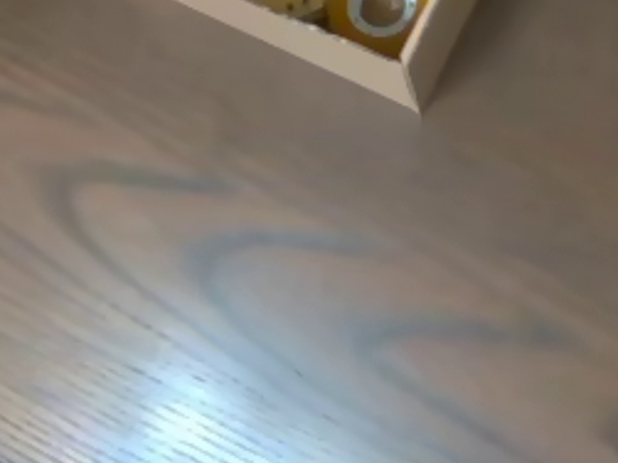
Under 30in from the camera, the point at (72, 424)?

Yes

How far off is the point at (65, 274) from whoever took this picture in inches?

18.0

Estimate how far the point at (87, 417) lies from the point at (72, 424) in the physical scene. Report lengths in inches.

0.4

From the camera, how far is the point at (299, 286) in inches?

16.9

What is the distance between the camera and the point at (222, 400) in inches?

17.1

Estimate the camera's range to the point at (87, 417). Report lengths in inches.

17.7

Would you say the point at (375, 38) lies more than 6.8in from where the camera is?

Yes

